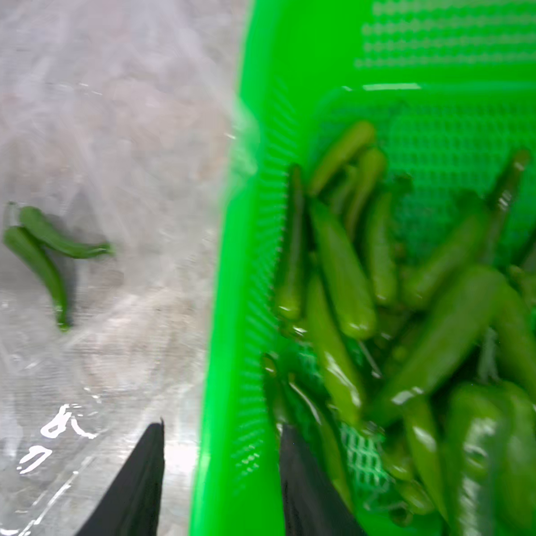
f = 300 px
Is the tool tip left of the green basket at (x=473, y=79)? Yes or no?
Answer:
yes
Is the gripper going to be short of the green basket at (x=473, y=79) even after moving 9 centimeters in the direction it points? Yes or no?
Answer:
yes
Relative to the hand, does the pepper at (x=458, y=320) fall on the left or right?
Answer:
For the pepper at (x=458, y=320), it's right.
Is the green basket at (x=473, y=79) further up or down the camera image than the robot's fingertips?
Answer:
The green basket at (x=473, y=79) is further up in the camera image.
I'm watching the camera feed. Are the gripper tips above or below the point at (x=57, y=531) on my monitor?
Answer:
In the image, the gripper tips are above the point at (x=57, y=531).
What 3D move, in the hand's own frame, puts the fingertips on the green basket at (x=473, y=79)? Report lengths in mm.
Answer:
Move the gripper 173 millimeters to the right, 105 millimeters up and 187 millimeters forward.
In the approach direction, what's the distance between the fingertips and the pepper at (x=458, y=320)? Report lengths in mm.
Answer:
Roughly 57 millimeters.
